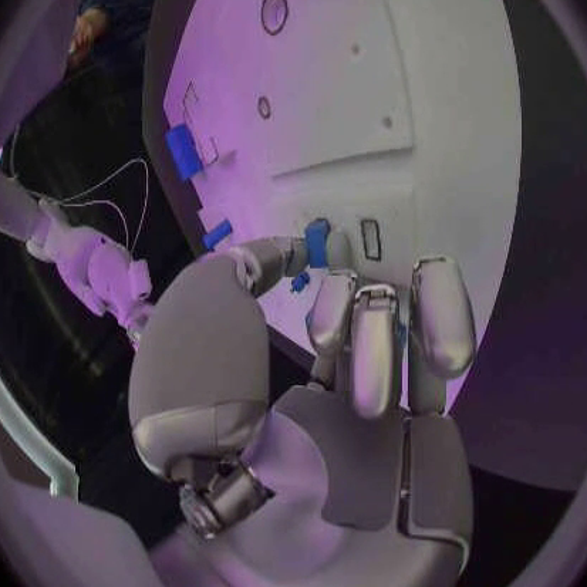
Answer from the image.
Is point [346, 81] out past 12 cm from the camera?

No

What distance is point [289, 195] from the camera at (cm)?

14.3 cm

Give me the range from the camera to point [279, 228]. In cm, please.

17.1 cm

In this picture, how far from the camera is point [391, 84] (cm)?

5.5 cm

is point [272, 194] behind point [347, 222] depth-wise

Yes

What depth does the camera see point [353, 164] at (cm)?

9.7 cm

